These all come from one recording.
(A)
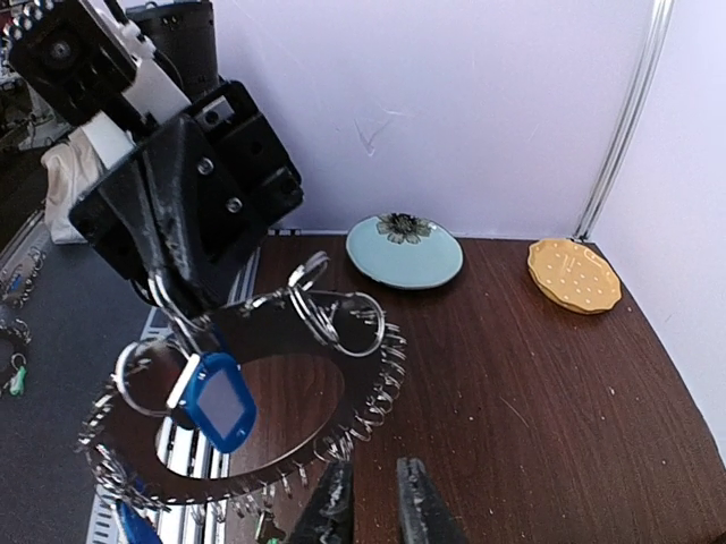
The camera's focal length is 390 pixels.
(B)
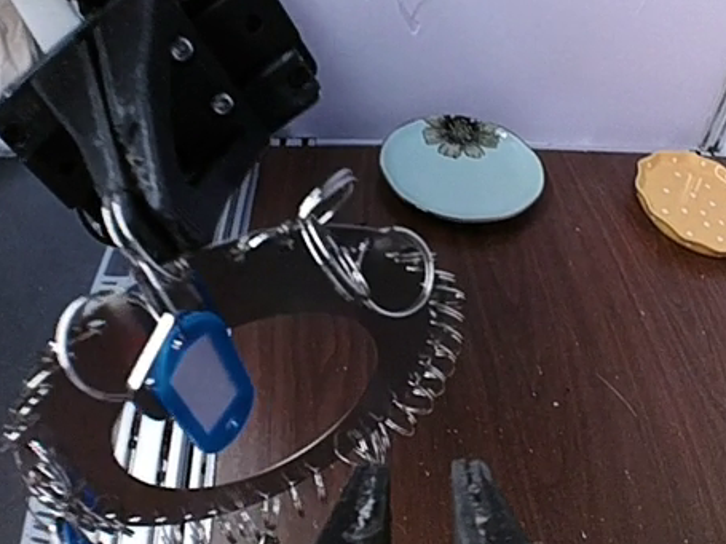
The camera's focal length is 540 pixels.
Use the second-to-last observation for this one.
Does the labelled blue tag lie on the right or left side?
left

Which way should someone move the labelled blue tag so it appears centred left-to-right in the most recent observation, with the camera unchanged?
right

